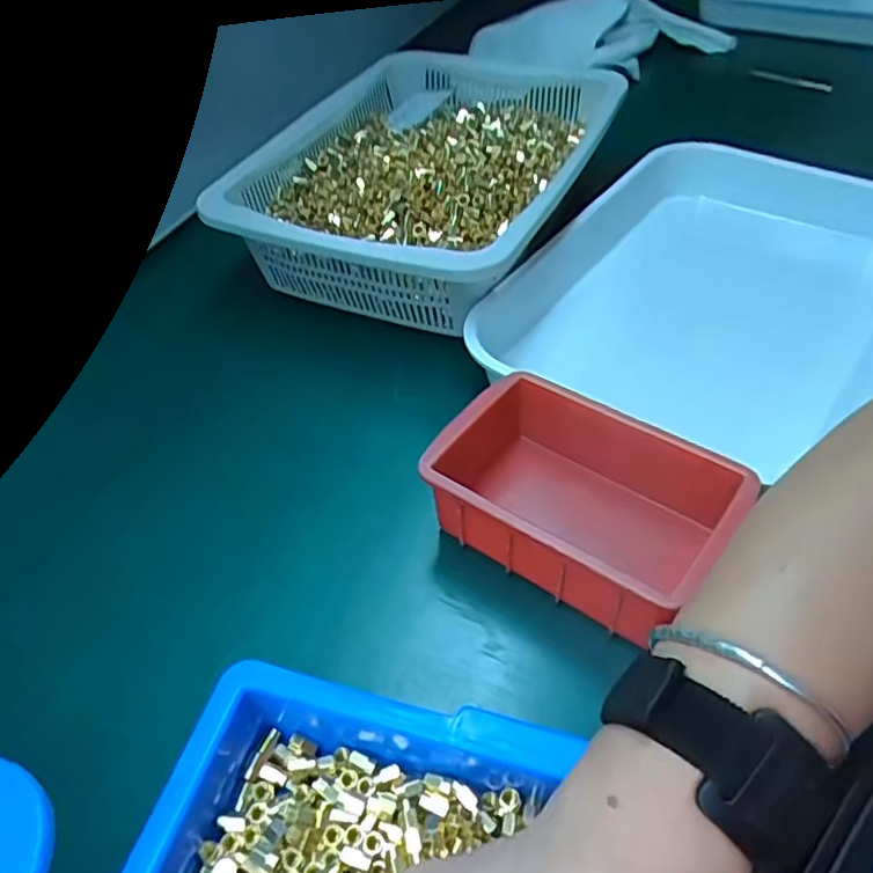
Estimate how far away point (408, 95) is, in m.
0.530
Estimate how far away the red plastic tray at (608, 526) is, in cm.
37.0
